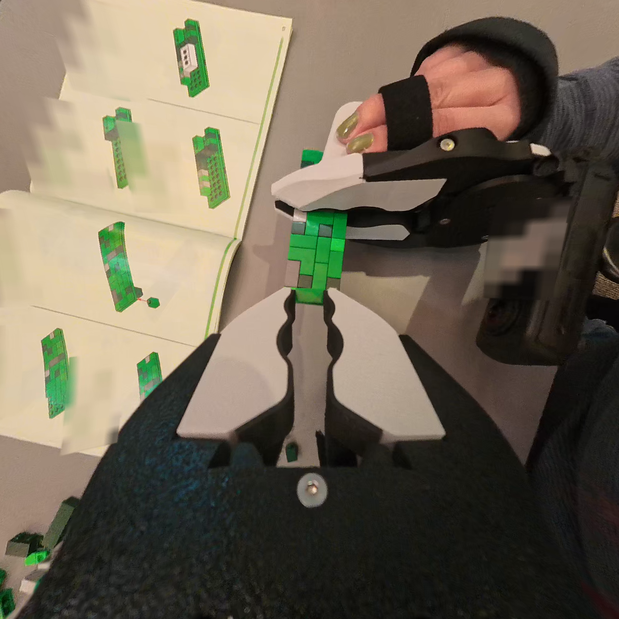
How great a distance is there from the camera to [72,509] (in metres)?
0.193

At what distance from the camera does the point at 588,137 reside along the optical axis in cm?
16.8

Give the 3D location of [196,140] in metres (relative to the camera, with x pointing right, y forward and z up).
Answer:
(-0.096, 0.220, 0.144)

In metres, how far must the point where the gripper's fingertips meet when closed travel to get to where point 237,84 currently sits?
0.212

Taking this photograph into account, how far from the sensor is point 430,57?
0.498 feet

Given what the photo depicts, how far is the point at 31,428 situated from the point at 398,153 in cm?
31.7

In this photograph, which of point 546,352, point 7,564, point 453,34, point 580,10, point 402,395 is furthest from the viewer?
point 580,10

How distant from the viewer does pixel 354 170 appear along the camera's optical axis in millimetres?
128

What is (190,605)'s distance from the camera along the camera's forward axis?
3.7 cm

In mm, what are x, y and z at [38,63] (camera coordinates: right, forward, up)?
(-231, 221, 209)

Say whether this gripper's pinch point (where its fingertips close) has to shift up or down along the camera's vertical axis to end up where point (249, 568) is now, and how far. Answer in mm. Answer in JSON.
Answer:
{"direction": "down", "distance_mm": 49}

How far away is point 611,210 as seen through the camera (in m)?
0.128

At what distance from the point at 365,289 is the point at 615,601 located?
0.804ft

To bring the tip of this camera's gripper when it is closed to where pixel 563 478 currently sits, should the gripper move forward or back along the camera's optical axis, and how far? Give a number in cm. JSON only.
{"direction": "forward", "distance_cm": 5.3}

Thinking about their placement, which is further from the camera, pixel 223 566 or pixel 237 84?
pixel 237 84

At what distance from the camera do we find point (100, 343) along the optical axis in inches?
8.10

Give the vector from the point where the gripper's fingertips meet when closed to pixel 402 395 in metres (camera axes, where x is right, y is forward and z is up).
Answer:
(0.026, -0.071, -0.033)

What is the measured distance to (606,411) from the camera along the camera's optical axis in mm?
187

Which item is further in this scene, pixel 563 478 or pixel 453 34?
pixel 563 478

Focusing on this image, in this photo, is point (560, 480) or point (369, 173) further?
point (560, 480)

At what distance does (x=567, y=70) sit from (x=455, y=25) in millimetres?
111

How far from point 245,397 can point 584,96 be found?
26.3cm

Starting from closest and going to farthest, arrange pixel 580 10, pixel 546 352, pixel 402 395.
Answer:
pixel 402 395 < pixel 546 352 < pixel 580 10

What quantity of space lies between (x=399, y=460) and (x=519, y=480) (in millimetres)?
24

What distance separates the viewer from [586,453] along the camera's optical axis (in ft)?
0.620

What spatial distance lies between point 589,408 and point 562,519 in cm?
8.4

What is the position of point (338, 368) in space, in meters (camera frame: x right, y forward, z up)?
(0.009, 0.081, -0.019)
